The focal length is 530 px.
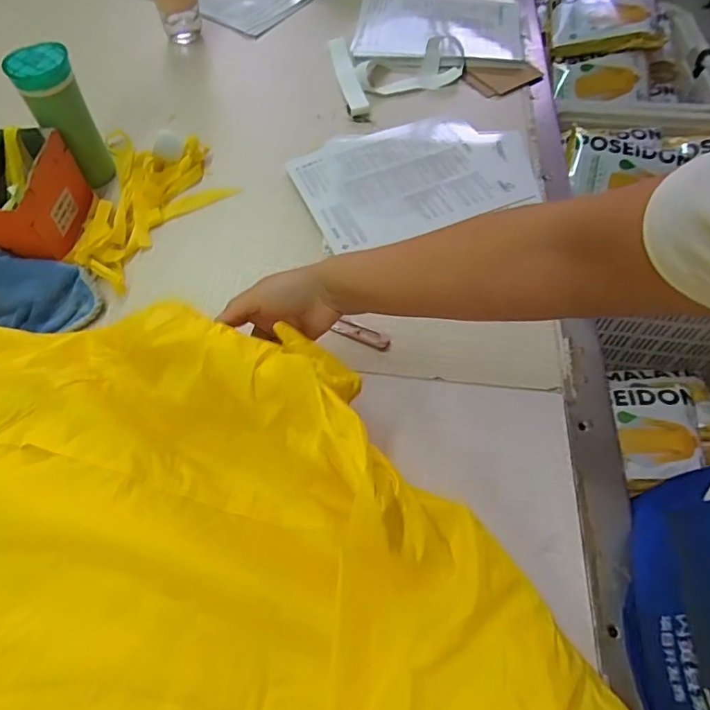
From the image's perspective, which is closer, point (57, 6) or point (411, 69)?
point (411, 69)

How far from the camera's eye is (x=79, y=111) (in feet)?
2.096

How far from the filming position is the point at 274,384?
1.467 feet

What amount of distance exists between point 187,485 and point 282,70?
2.180 feet

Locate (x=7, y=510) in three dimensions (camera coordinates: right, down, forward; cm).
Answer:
(-29.9, 13.3, 43.9)

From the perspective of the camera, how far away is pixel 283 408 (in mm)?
449

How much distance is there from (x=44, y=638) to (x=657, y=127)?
1.984 meters

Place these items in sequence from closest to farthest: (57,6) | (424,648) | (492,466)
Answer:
(424,648), (492,466), (57,6)

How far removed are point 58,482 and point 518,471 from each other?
0.435 m

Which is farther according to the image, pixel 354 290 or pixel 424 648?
pixel 354 290

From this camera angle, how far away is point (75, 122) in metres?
0.644

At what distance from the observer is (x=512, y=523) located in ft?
1.740

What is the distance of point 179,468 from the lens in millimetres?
492

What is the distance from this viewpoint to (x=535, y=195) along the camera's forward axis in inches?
29.57

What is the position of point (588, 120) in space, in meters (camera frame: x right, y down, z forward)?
(0.732, -0.745, 1.688)

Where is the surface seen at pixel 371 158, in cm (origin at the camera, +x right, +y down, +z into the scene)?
(2.3, -28.7, 75.1)

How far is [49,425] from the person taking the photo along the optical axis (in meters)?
0.476

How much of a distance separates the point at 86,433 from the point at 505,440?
415 millimetres

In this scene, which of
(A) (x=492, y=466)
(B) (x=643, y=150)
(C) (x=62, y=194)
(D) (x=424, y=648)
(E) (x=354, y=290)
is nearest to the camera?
(D) (x=424, y=648)

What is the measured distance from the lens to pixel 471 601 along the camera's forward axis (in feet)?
1.362

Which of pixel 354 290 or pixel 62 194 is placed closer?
pixel 354 290

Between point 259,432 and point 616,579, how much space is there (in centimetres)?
33.8

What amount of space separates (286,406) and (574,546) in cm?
29.5
